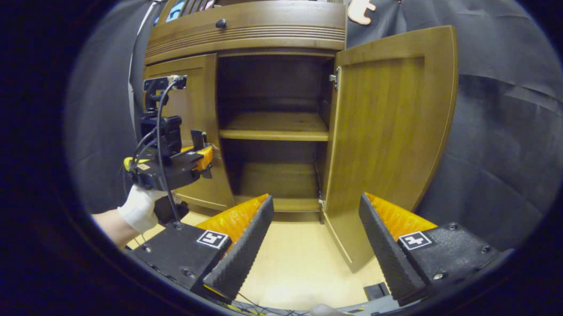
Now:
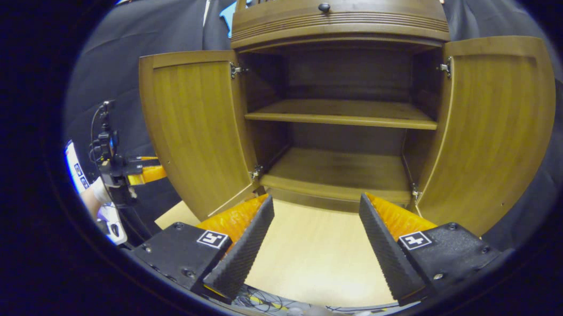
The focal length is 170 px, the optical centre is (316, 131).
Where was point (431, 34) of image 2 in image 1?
[322, 44]
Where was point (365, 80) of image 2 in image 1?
[271, 91]
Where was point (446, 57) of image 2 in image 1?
[336, 67]
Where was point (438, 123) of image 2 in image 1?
[329, 134]
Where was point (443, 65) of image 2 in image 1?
[332, 76]
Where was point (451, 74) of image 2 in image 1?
[337, 84]
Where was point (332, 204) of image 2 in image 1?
hidden
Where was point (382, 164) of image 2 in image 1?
[292, 172]
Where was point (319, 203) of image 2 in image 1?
hidden
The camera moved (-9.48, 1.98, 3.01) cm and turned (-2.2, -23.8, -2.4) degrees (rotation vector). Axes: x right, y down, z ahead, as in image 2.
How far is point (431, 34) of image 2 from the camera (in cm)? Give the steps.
Match in image 1: (322, 44)
Lens distortion: too large to triangulate
Depth by eye ≈ 24.3 cm
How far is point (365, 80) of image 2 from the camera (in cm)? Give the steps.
Match in image 1: (271, 91)
Lens distortion: too large to triangulate
Depth by eye ≈ 65.4 cm
